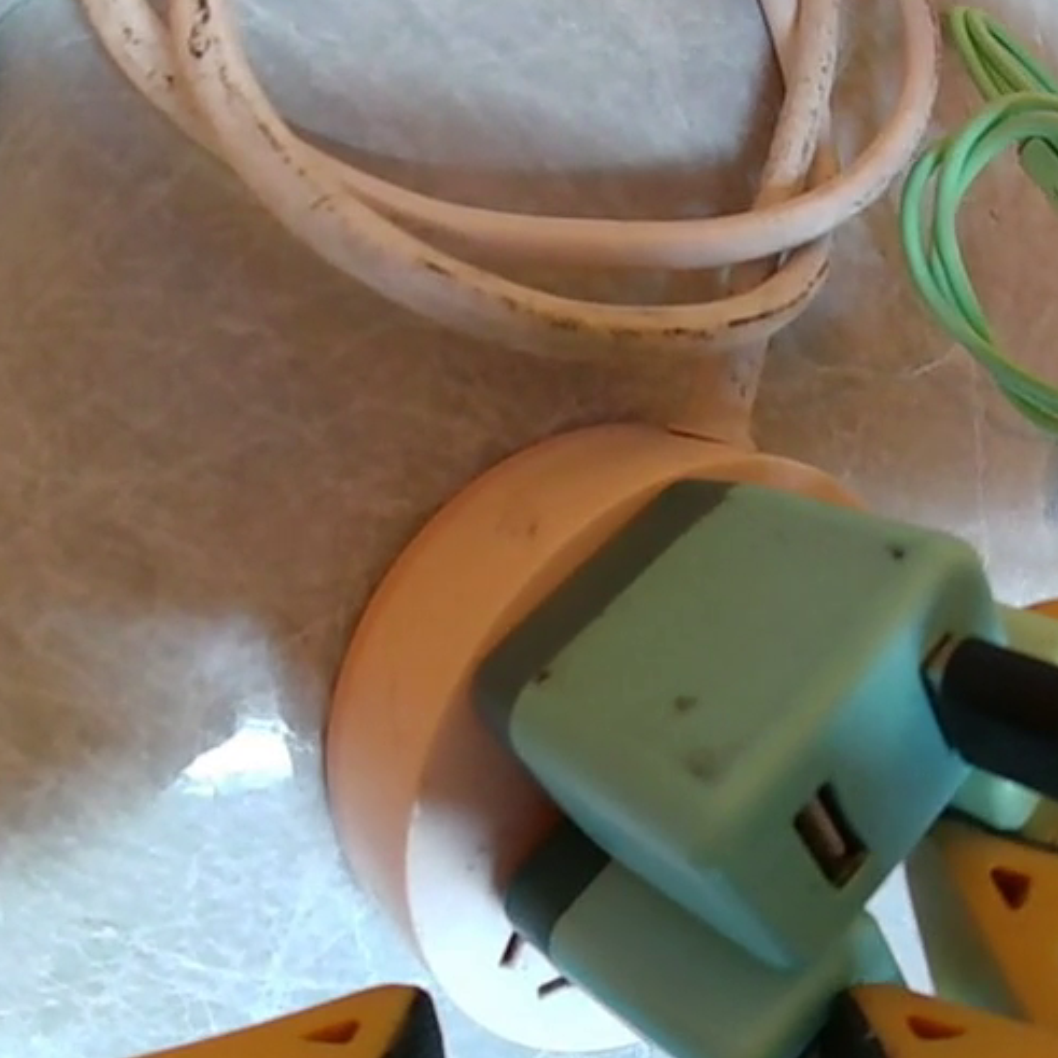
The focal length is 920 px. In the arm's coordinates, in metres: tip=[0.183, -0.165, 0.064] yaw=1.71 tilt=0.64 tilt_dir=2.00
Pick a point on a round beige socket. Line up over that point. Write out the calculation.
Round beige socket: at (438, 813)
Going straight down, the gripper lands at: (640, 1006)
Error right in the image ≈ -0.010 m
Error up in the image ≈ 0.016 m
Image right, in the arm's axes = (cos(yaw), sin(yaw)) = (cos(1.71), sin(1.71)) = (-0.139, 0.990)
Image up, in the arm's axes = (-sin(yaw), cos(yaw)) = (-0.990, -0.139)
Move = error right × image right + error up × image up = -0.010 × (-0.139, 0.990) + 0.016 × (-0.990, -0.139) = (-0.014, -0.012) m
New position = tip + move = (0.183, -0.165) + (-0.014, -0.012) = (0.169, -0.177) m
Distance to move = √((-0.014)² + (-0.012)²) = 0.018 m
Lined up before moving (within 0.02 m)? 0.018 < 0.02, so yes
